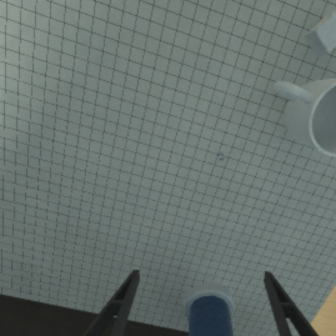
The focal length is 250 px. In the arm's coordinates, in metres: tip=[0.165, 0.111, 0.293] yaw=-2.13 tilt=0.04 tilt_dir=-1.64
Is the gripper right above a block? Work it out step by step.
Block: pixel (327, 34)
Spot straight below the gripper: (197, 165)
Offset right in the picture ≈ 0.142 m
Offset up in the picture ≈ 0.155 m
Picture right, in the arm's axes = (cos(yaw), sin(yaw)) = (cos(-2.13), sin(-2.13)) = (-0.531, -0.848)
Picture up, in the arm's axes = (-sin(yaw), cos(yaw)) = (0.848, -0.531)
Move = offset right × picture right + offset up × picture up = 0.142 × (-0.531, -0.848) + 0.155 × (0.848, -0.531) = (0.056, -0.203) m
Target = tip + move = (0.165, 0.111) + (0.056, -0.203) = (0.221, -0.092) m
Distance to move = √(0.056² + (-0.203)²) = 0.211 m
Lined up (within 0.02 m)? 0.211 ≥ 0.02, so no
